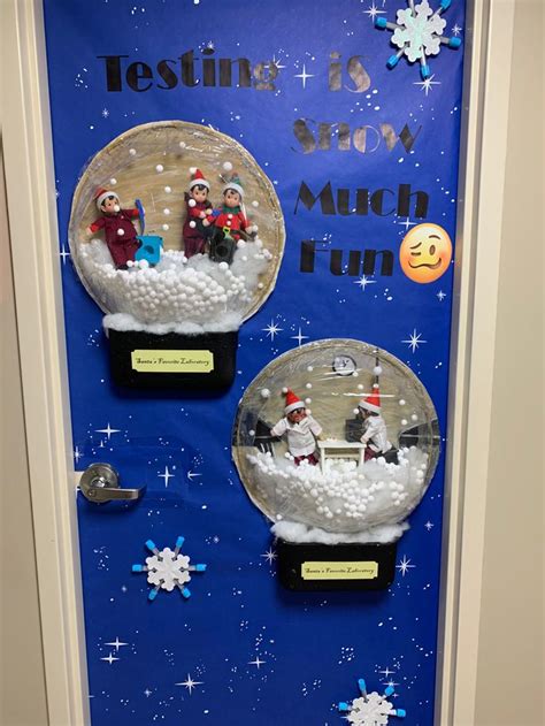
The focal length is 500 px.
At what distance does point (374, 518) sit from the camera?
0.89 metres

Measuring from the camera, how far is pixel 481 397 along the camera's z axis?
34.2 inches

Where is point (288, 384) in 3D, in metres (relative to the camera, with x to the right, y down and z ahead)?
(0.03, 0.04, 0.90)

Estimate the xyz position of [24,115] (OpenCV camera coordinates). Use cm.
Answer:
(-39, -39, 80)

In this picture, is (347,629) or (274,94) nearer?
(274,94)

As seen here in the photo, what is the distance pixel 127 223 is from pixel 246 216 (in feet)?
0.66

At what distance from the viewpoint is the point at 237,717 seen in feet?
3.27

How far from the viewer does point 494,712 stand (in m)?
0.98

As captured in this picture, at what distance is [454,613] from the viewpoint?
0.94m

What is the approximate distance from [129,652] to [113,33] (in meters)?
1.11

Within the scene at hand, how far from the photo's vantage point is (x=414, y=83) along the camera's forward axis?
82cm

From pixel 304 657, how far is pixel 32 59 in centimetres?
116

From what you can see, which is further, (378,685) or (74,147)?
(378,685)

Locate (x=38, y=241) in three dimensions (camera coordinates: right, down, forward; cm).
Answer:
(-39, -20, 83)

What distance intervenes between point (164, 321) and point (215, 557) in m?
0.45

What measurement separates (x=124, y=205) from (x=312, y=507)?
62 cm

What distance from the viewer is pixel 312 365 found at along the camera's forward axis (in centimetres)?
89

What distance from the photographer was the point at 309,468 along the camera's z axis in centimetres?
88

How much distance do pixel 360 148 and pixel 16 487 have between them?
33.5 inches

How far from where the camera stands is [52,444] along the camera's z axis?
88cm
